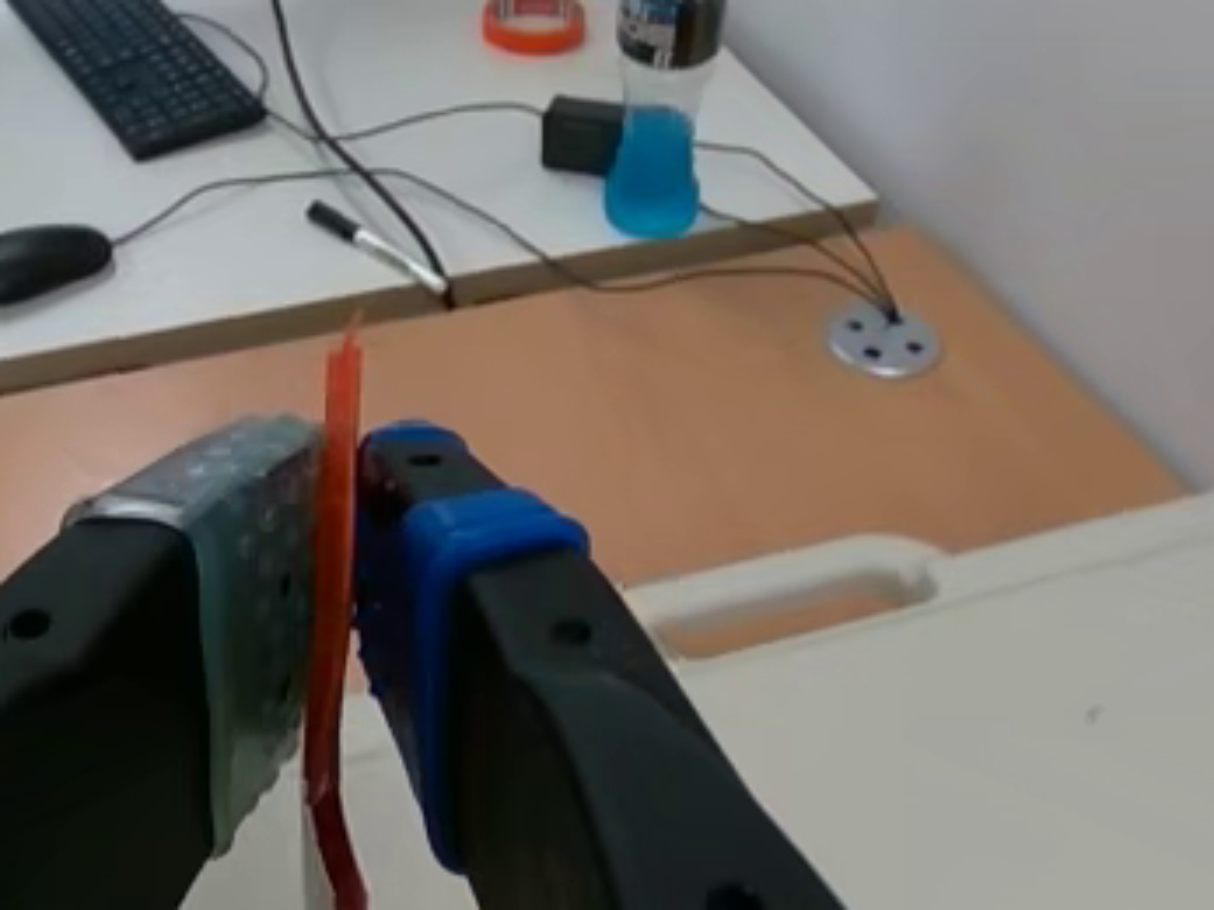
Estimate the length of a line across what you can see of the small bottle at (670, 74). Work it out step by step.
True span ≈ 5.8 cm
Edges: (623, 68), (709, 79)
Span in the image = √((709 - 623)² + (79 - 68)²) = 87 px
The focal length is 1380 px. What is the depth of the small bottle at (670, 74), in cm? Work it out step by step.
Distance from the camera = focal length × true span / span in the image = 1380 × 5.8 / 87 = 92.0 cm
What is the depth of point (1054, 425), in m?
0.843
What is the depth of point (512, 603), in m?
0.095
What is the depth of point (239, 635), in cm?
11.0
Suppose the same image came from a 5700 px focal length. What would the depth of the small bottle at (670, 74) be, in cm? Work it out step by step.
Distance from the camera = focal length × true span / span in the image = 5700 × 5.8 / 87 = 380.0 cm
